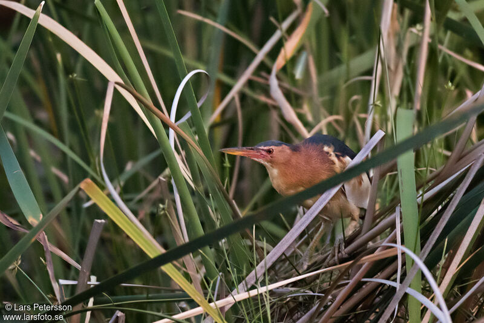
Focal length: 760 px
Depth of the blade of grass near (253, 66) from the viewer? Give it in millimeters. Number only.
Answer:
1072
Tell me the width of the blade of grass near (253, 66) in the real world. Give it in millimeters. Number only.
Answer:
10
